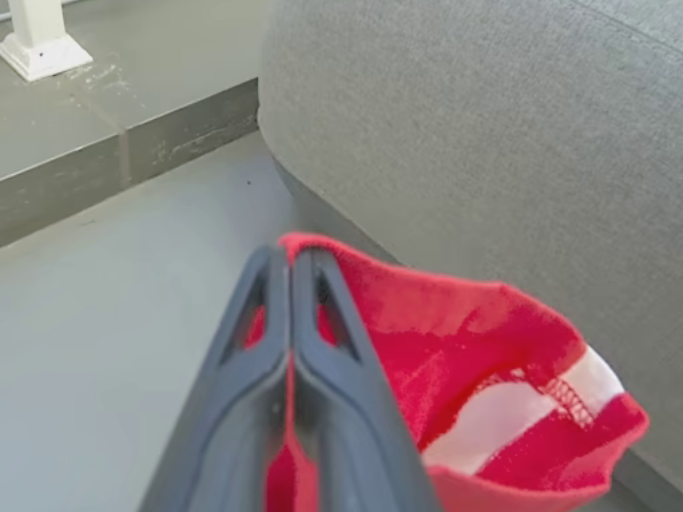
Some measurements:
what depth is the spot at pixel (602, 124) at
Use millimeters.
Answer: It's about 343 millimeters away.
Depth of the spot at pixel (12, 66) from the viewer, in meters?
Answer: 0.615 meters from the camera.
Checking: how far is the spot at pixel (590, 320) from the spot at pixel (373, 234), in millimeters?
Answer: They're about 162 millimeters apart.
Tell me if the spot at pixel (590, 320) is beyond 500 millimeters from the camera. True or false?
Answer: false
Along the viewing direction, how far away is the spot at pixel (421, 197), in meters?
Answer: Somewhere near 0.436 meters.
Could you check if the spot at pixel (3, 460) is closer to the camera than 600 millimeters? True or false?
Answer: true
